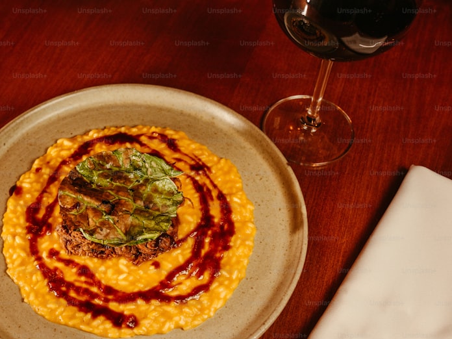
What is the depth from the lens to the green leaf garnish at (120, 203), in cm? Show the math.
Edge pixels: (58, 197), (183, 197)
Physical size across the view ≈ 10.4 cm
Apparent size = 183 - 58 = 125 px
Focal length ≈ 760 px
Depth = focal length * physical size / apparent size = 760 * 10.4 / 125 = 63.2 cm
